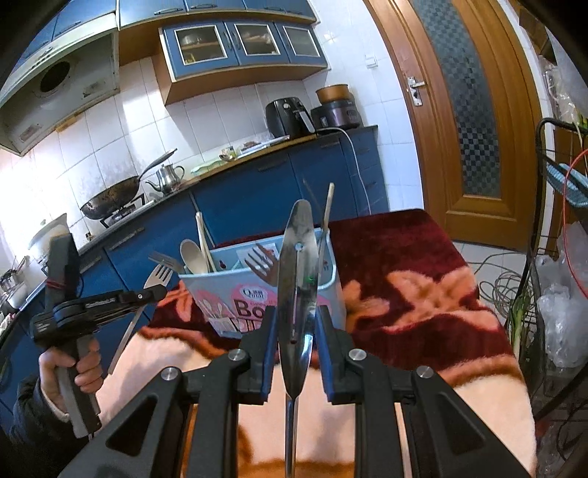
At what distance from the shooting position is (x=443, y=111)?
0.829 meters

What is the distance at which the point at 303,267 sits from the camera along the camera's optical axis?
0.127 m

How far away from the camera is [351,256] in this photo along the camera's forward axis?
1.230 ft

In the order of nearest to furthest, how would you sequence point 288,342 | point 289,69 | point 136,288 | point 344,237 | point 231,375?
point 231,375 → point 288,342 → point 344,237 → point 136,288 → point 289,69

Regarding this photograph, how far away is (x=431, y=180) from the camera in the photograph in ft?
3.672

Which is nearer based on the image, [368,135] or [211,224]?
[211,224]

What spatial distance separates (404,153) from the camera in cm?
124.2

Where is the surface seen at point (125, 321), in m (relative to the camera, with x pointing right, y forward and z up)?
(-0.623, 0.633, -0.244)

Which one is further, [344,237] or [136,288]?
[136,288]

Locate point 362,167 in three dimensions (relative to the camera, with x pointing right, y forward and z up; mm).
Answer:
(417, 1278, 541)

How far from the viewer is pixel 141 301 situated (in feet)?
0.688

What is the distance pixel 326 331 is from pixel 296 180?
98.0 centimetres

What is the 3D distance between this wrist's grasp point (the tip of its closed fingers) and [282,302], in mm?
17

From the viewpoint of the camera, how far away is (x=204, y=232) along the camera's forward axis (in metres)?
0.301

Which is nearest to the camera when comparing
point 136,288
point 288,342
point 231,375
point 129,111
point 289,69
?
point 231,375

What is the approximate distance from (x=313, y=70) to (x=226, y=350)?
69.45 inches

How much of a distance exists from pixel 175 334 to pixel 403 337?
339mm

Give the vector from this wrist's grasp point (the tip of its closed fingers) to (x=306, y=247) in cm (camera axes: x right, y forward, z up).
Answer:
(0.6, 0.3, 4.1)

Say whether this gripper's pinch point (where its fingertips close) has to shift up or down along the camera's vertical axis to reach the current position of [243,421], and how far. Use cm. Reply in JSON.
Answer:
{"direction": "down", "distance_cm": 12.8}

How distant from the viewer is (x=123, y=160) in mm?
875

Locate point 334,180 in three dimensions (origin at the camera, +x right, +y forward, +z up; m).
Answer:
(0.217, 1.158, 0.404)

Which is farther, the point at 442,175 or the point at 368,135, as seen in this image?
the point at 368,135

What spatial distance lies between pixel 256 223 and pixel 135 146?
85.0 cm

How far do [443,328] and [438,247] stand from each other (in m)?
0.167

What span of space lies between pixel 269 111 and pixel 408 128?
85.6cm

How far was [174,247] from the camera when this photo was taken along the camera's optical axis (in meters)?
0.731

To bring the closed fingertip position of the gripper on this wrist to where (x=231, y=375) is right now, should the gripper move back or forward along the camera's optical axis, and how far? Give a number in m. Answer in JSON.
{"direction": "back", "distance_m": 0.062}
